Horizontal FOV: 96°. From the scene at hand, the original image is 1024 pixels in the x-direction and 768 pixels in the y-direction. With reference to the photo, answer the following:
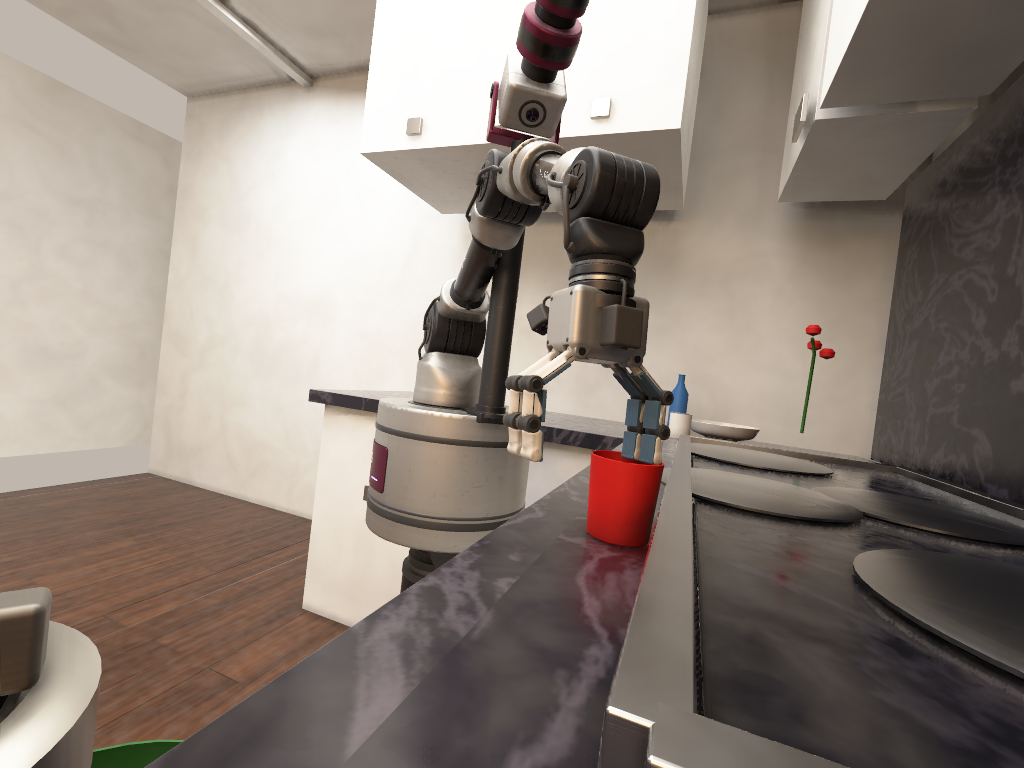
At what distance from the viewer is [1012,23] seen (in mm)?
905

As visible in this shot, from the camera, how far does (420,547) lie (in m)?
0.856

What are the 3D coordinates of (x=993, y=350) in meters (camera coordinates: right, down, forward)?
(1.118, -0.078, 1.072)

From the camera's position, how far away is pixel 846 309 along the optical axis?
75.55 inches

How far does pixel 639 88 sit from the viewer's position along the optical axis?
56.67 inches

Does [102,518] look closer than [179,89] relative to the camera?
Yes

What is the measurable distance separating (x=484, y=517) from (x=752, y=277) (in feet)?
5.821

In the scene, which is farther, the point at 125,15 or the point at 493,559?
the point at 125,15

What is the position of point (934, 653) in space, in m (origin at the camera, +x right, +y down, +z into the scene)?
(0.233, 0.148, 0.254)

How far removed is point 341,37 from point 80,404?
3.589m

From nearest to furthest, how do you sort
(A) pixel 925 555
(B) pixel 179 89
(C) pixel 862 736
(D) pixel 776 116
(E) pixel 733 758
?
(E) pixel 733 758 → (C) pixel 862 736 → (A) pixel 925 555 → (D) pixel 776 116 → (B) pixel 179 89

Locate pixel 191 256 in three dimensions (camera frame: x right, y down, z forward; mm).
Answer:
(-2340, -931, 3371)

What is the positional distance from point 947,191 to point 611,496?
1673mm

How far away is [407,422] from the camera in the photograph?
86.9cm

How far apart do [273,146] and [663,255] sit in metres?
2.687

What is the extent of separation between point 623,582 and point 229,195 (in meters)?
3.851

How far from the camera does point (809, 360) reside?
1.962 meters

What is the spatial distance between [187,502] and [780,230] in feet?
12.030

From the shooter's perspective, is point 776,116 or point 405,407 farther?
point 776,116

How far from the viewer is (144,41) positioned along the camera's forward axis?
2.835 meters

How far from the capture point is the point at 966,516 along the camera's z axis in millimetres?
616

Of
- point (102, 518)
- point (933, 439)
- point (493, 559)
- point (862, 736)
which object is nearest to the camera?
point (862, 736)

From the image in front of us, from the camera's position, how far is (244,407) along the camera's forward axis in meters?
3.139
